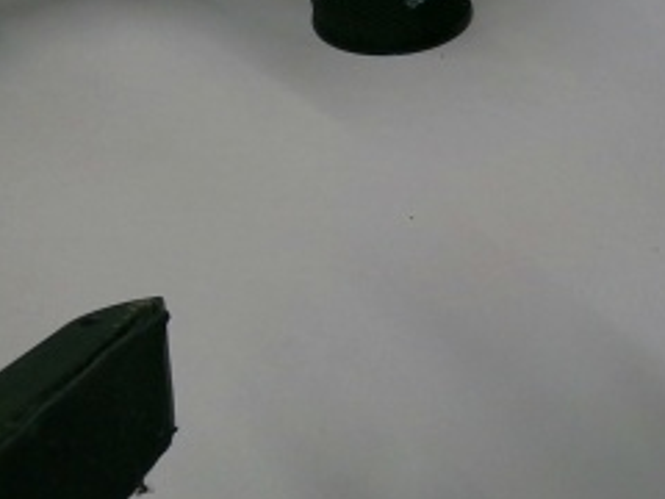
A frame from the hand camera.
how far the surface at (78, 234) from the surface at (281, 212)
Measure in metres. No need to be exact. about 0.08 meters
What is the distance between the camera and the surface at (331, 392), in metres? No need to be exact. about 0.17 meters
Give the depth of the surface at (508, 431) relative to the camera. Measure in metres. No need to be exact. about 0.15 meters
How far back from the lens is the surface at (48, 284), in metres? No need to be exact. about 0.22 meters
